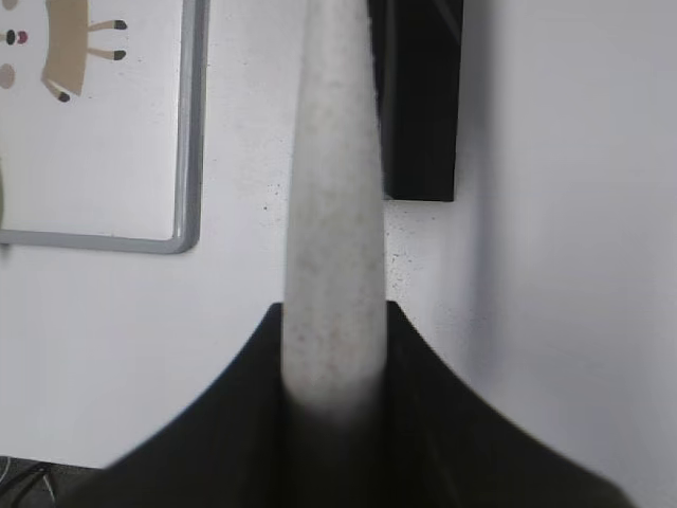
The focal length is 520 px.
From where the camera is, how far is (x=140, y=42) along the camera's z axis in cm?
27.5

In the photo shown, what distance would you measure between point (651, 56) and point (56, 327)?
13.40 inches

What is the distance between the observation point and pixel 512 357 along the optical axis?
264mm

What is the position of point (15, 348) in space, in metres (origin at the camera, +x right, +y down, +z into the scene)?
(-0.186, 0.066, 0.300)

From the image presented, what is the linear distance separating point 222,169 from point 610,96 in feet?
0.649

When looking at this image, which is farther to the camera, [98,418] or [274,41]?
[98,418]

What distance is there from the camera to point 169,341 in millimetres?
287

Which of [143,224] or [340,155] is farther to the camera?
[143,224]

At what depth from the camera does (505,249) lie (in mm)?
262

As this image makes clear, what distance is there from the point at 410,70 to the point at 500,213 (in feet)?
0.277

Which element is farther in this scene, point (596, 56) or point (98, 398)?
point (98, 398)

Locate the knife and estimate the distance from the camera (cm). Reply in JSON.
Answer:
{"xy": [333, 191], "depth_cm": 8.9}

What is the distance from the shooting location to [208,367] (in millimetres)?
285

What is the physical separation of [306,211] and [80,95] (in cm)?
24.3

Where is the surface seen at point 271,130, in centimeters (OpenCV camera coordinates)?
(-3.7, -5.5, 27.4)

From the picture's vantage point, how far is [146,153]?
10.94 inches

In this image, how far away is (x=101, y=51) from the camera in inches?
10.94

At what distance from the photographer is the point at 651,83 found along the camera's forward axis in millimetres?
249
